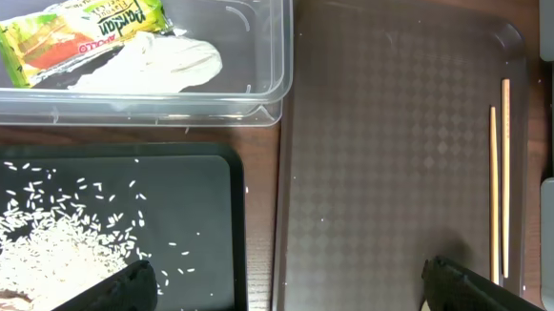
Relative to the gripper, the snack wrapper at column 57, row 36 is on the left.
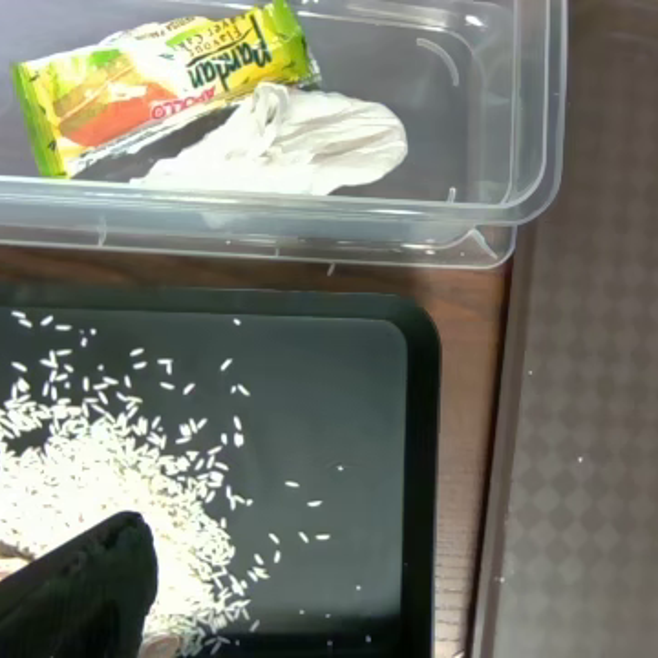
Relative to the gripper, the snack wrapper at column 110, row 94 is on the left.
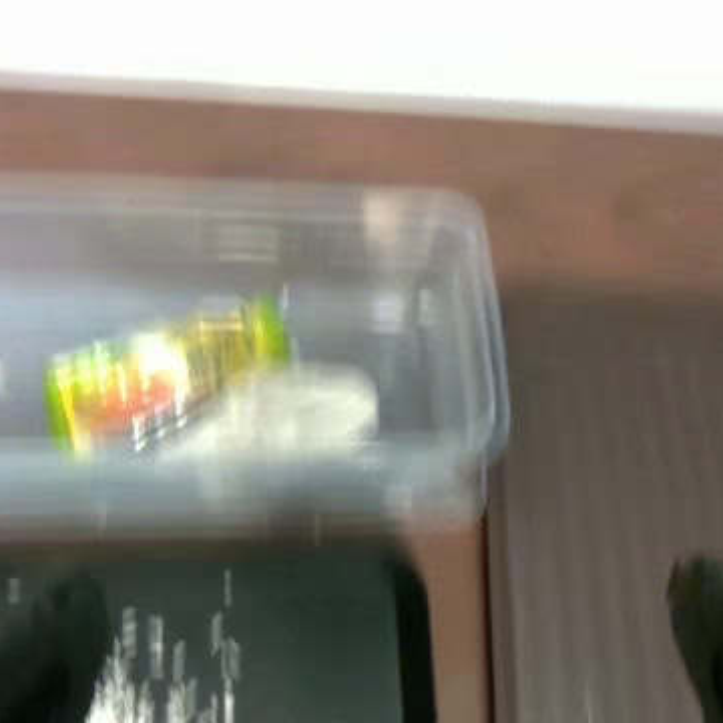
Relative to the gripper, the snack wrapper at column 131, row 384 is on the left.
